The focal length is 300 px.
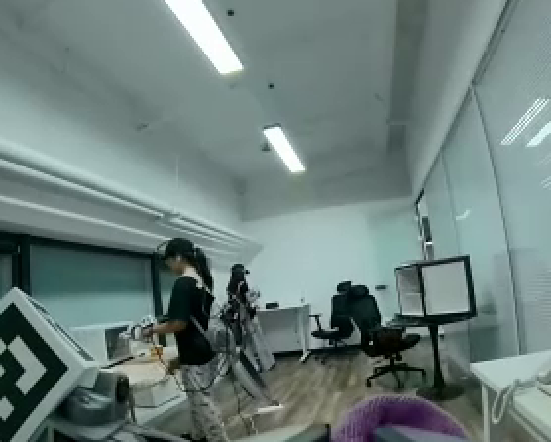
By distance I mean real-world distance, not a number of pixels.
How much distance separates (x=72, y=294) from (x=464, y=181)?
3.735 meters

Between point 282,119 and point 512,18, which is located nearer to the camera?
point 512,18

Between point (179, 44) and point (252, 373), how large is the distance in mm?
2897

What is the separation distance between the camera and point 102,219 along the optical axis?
9.050 ft

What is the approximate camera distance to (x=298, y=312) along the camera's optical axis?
4.772 m

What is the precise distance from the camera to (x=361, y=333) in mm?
2896

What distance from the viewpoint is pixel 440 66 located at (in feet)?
7.725

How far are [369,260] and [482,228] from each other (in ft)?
9.319

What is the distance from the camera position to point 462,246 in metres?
2.413

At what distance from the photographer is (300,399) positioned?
2.679 meters

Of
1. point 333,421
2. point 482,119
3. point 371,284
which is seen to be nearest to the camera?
point 482,119

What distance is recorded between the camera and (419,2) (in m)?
2.374

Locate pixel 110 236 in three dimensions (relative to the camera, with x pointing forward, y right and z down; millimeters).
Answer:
(2874, -1609, 110)

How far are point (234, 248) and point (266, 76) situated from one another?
258.8 centimetres

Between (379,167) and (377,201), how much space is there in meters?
0.621

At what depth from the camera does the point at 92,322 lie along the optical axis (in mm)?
2839

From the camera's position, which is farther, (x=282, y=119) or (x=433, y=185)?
(x=282, y=119)

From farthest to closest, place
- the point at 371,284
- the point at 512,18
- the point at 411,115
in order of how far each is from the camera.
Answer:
the point at 371,284 > the point at 411,115 > the point at 512,18

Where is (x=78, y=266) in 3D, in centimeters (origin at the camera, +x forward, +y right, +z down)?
(285.5, -198.3, 38.0)

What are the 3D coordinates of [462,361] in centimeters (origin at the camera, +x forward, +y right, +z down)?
(255.7, 198.1, 148.6)

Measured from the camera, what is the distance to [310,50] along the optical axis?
300.8 centimetres

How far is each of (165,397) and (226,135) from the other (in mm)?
3347
